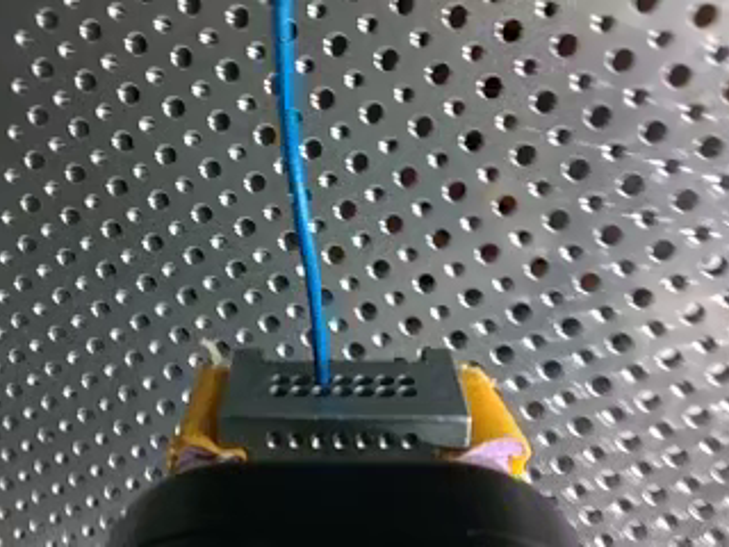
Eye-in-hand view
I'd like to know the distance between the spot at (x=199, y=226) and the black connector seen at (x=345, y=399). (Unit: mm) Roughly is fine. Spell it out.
two hundred two millimetres

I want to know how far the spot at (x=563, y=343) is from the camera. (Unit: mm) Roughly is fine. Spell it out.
two hundred eighty-four millimetres

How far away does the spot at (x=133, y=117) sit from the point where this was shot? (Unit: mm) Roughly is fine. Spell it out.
two hundred eighty-six millimetres

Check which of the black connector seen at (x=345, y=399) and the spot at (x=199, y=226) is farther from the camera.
the spot at (x=199, y=226)

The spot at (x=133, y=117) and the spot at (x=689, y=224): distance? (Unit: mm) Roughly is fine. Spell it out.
two hundred twenty-four millimetres

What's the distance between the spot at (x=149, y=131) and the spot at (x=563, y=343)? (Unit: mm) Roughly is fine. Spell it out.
one hundred ninety-four millimetres

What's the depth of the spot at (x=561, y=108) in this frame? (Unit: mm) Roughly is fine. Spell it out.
two hundred fifty-seven millimetres

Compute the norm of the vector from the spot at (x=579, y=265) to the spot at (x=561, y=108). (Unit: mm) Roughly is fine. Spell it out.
sixty-one millimetres

